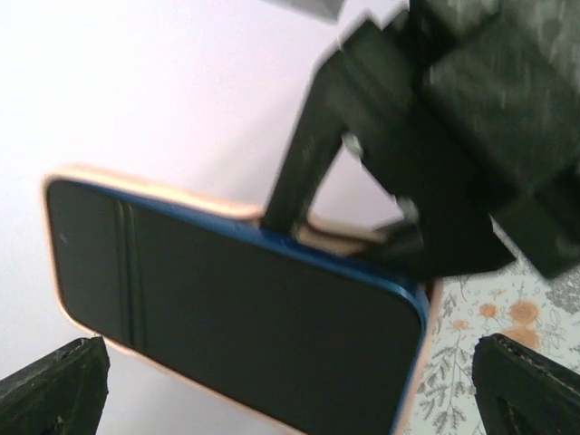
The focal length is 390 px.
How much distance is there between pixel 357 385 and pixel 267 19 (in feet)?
1.263

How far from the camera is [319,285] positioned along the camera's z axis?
0.113m

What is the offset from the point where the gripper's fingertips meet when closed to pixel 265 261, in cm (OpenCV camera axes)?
(-0.7, -2.1, 2.3)

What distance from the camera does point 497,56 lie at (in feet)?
0.211

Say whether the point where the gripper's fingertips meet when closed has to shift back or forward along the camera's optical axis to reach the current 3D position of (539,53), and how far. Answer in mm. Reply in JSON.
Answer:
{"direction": "back", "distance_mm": 34}

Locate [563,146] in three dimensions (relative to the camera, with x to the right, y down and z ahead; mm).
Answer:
(45, -12, 64)

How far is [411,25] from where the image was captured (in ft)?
0.282

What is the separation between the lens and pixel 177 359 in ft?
0.480

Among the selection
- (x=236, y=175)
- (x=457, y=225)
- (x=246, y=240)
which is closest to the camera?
(x=457, y=225)

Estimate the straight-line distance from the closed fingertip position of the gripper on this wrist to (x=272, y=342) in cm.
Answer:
3.2

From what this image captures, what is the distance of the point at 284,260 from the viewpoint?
0.378ft

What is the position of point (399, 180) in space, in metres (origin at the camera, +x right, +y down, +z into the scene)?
(0.027, -0.009, 0.098)

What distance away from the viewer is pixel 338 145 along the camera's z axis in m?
0.107

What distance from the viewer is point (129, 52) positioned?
1.108 feet

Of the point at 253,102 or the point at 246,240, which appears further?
the point at 253,102

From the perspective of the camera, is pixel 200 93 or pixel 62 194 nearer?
pixel 62 194

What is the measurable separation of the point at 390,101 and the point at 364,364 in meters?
0.074

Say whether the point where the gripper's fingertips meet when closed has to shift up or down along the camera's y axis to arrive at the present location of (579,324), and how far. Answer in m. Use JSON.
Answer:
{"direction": "down", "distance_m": 0.077}

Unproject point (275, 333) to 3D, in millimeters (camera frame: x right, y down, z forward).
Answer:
(-5, 37, 125)

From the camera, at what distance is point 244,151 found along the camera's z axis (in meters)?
0.410

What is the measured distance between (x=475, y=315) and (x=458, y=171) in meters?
0.456

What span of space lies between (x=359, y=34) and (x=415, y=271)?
62 millimetres

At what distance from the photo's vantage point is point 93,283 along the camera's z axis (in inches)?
5.91

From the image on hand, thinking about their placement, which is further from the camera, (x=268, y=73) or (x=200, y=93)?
(x=268, y=73)

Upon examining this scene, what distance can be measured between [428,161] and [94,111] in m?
0.320

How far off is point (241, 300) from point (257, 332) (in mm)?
12

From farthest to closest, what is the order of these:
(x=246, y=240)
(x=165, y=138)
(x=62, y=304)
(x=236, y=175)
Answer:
(x=236, y=175)
(x=165, y=138)
(x=62, y=304)
(x=246, y=240)
